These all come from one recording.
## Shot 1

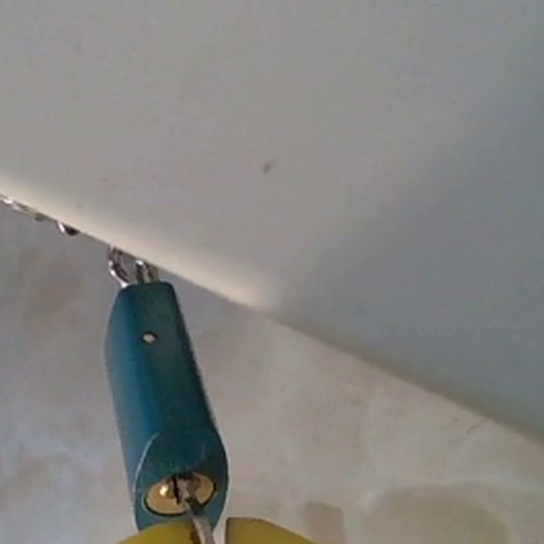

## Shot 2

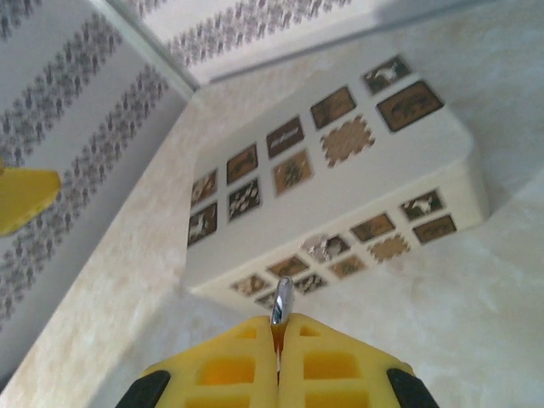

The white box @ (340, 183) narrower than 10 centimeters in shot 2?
no
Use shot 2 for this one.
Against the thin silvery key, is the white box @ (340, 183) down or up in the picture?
up
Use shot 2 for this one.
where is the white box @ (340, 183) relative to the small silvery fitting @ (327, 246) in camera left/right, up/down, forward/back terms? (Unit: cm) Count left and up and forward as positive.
-0.8, +4.7, -0.9
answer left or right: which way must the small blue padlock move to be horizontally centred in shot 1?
right
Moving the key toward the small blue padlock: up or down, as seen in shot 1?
up
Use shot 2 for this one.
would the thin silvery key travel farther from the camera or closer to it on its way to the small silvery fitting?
farther
